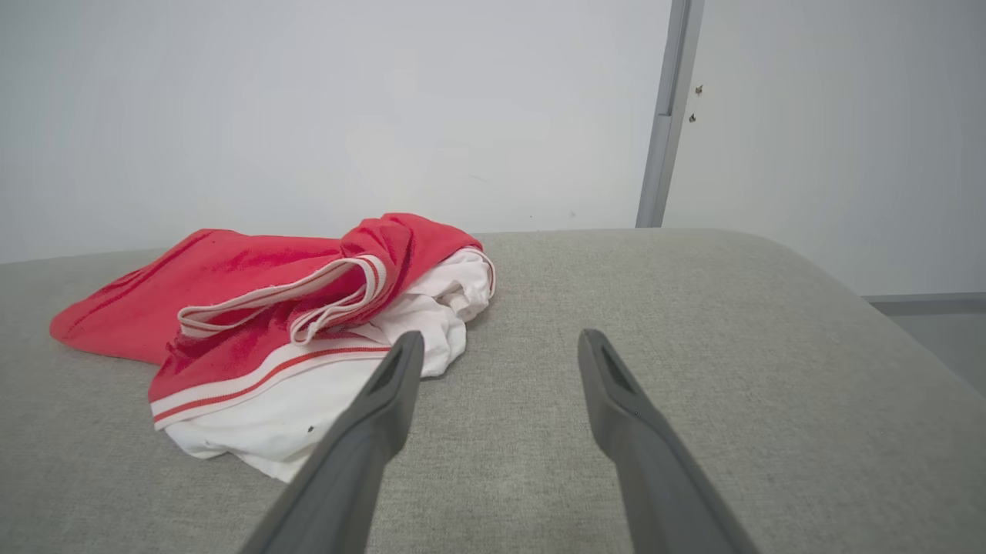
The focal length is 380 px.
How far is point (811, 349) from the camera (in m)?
0.252
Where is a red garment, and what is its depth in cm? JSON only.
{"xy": [227, 283], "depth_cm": 30.6}
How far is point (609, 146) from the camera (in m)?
0.565
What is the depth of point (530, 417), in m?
0.206
